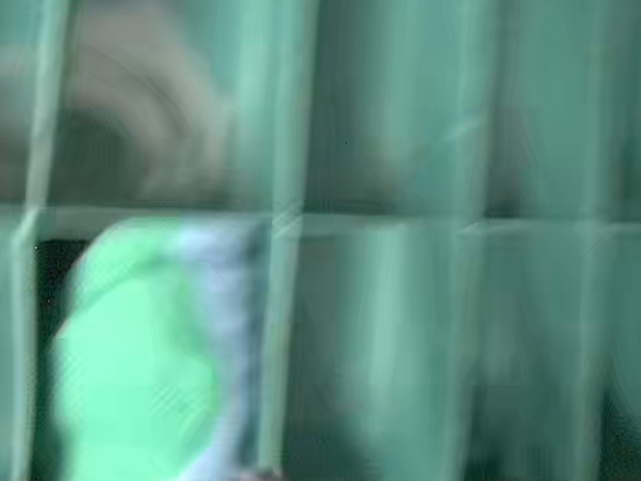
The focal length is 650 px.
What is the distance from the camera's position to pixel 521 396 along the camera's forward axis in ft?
0.925

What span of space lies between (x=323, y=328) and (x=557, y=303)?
0.313ft

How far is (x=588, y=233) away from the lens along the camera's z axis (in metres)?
0.242

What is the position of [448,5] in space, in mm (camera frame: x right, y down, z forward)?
(47, -84, 237)

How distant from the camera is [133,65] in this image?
0.252 m

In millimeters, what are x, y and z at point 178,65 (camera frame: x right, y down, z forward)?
(-48, -61, 256)

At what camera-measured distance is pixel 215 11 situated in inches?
10.07

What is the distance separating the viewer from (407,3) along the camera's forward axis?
27.2cm

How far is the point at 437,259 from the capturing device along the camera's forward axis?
23.6 centimetres

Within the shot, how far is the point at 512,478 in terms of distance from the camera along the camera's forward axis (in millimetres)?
284

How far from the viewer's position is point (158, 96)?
0.256 meters

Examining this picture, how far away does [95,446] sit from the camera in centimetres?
19.8

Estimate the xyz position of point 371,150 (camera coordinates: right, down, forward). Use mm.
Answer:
(22, -36, 277)
